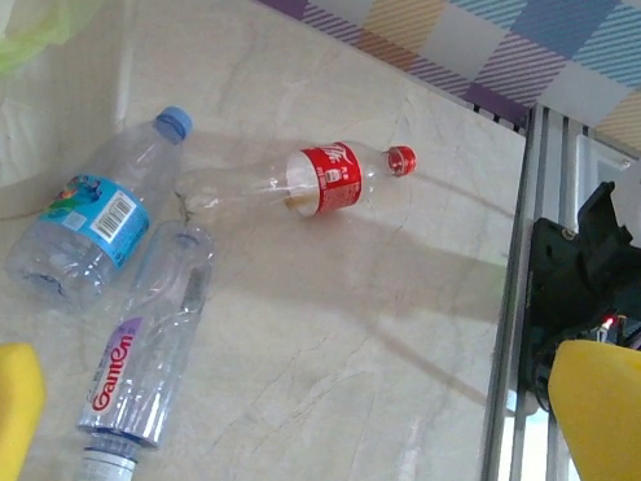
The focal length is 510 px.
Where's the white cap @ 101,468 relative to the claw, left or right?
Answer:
From what I can see, left.
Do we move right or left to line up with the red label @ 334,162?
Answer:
Right, no doubt.
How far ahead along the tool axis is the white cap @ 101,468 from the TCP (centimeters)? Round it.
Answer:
It's 12 cm.
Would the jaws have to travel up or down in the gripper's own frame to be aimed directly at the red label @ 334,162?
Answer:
You'd move down.
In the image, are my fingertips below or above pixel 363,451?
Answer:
In the image, the fingertips are above pixel 363,451.
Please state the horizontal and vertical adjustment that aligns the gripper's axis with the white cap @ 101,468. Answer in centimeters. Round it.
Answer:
You'd move 11 cm left and 21 cm down.
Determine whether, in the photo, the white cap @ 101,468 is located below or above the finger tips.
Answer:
In the photo, the white cap @ 101,468 is below the finger tips.
